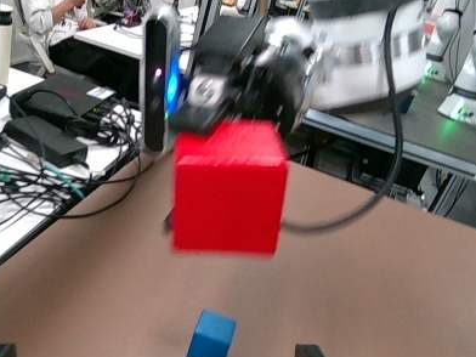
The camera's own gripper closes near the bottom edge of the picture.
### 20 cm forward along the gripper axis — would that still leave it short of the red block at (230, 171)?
no

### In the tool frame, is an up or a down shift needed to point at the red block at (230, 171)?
up

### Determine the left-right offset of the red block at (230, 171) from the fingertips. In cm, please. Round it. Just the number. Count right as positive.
+3

